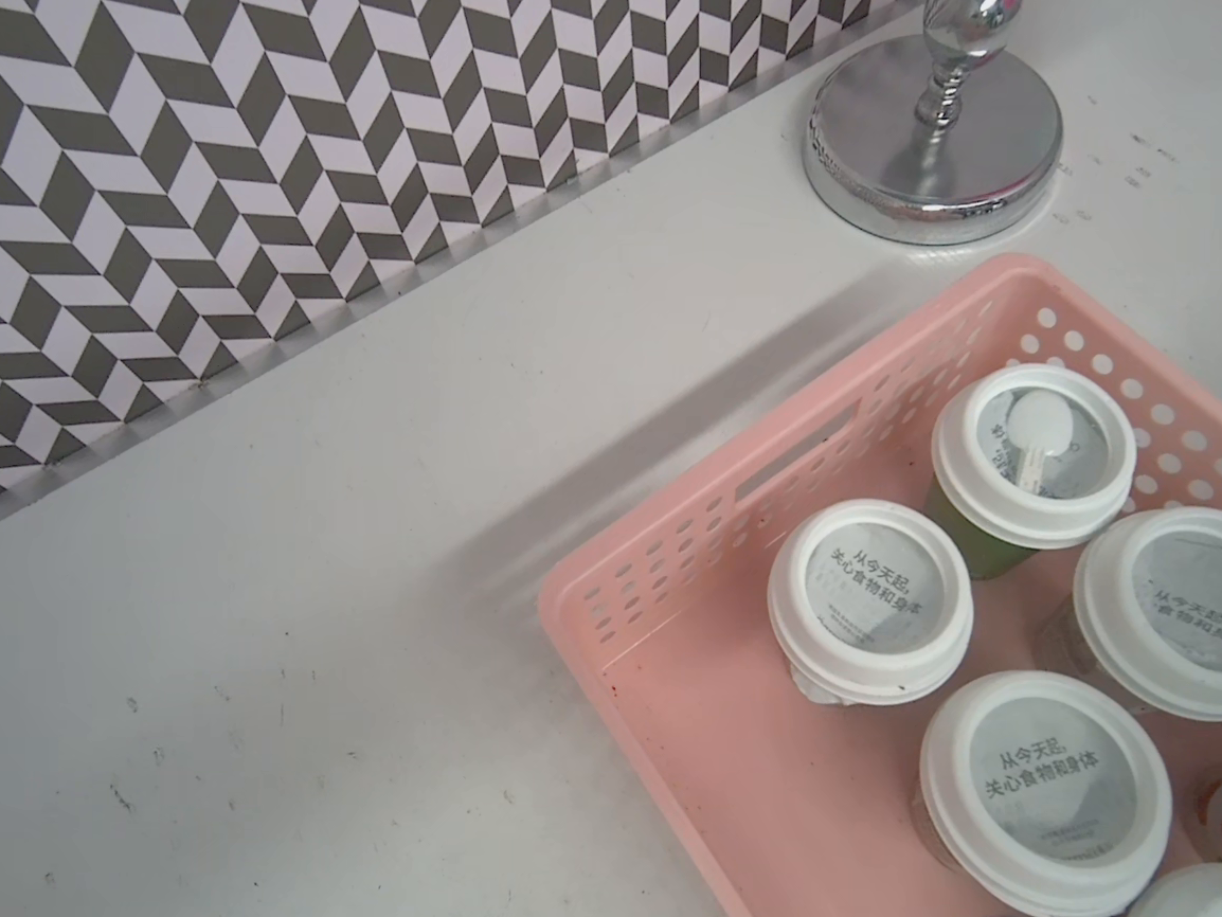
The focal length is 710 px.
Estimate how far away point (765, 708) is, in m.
0.319
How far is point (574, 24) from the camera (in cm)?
40.6
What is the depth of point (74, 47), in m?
0.299
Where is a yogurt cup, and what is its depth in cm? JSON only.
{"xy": [867, 590], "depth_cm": 26.6}
